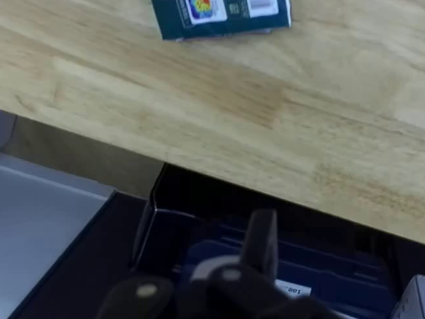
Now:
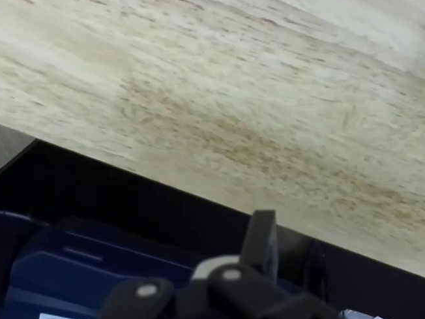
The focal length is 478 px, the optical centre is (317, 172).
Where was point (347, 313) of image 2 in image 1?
[418, 277]
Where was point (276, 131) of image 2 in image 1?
[399, 187]
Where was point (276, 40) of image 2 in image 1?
[402, 141]
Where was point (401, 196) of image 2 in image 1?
out of view
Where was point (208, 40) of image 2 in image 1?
[364, 143]
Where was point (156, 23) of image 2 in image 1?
[336, 135]
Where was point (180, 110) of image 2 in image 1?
[346, 178]
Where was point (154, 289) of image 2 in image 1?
on the gripper
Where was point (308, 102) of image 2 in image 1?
[418, 171]
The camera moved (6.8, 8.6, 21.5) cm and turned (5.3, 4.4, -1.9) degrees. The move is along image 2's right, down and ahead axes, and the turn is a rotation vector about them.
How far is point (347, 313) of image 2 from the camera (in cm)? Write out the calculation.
Same point in image 1: (418, 277)
Lens distortion: small
With the camera's turn undone = (418, 277) rotated by (-5.3, -4.4, 1.9) degrees = (378, 326)
Disparity in x = 378 − 347 = 31 px
Pixels from centre = 378 − 317 = 61 px
Depth = (focal length × move right − pixels from centre × move ahead) ÷ disparity = (478 × 6.8 − 61 × 21.5) ÷ 31 = (3250.4 − 1311.5) ÷ 31 = 1938.9 ÷ 31 = 62.5 cm
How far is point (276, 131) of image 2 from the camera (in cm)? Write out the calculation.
Same point in image 1: (399, 187)
Lens distortion: small
With the camera's turn undone = (399, 187) rotated by (-5.3, -4.4, 1.9) degrees = (361, 233)
Disparity in y = 233 − 131 = 102 px
Pixels from centre = 233 − 172 = 61 px
Depth = (focal length × move down − pixels from centre × move ahead) ÷ disparity = (478 × 8.6 − 61 × 21.5) ÷ 102 = (4110.8 − 1311.5) ÷ 102 = 2799.3 ÷ 102 = 27.4 cm
